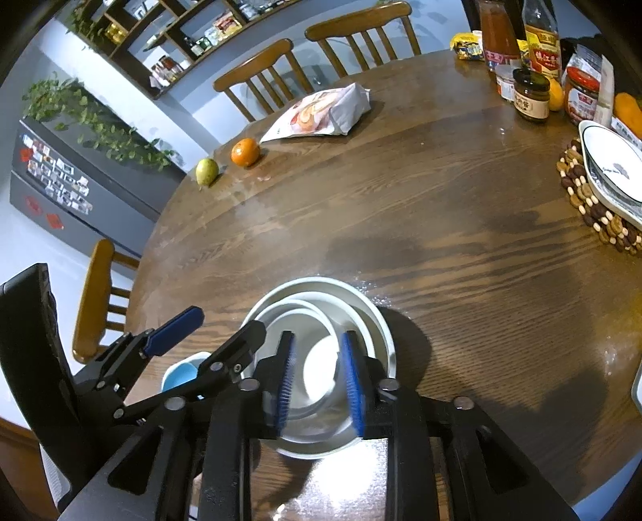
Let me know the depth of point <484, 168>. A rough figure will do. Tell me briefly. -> It's about 219 millimeters away.
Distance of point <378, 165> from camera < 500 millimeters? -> yes
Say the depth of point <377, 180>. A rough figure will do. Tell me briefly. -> It's about 284 millimeters away.
